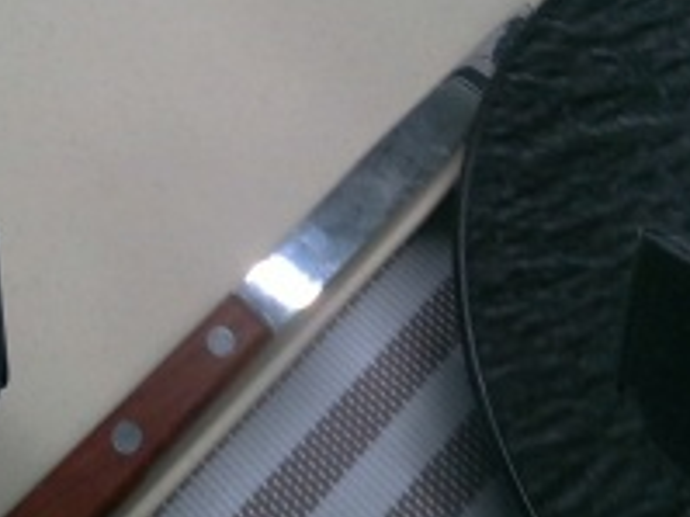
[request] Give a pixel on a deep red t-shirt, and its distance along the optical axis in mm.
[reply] I don't see the deep red t-shirt anywhere in the frame.
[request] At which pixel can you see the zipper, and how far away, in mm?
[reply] The camera can't see the zipper from here.
